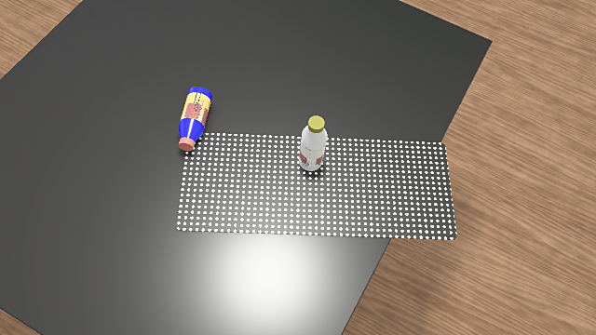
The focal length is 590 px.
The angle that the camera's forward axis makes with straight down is 29°.
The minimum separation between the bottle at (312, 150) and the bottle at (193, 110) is 20.0 centimeters.
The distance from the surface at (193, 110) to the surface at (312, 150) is 26.0 centimeters.
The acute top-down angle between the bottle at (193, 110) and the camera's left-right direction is 82°.
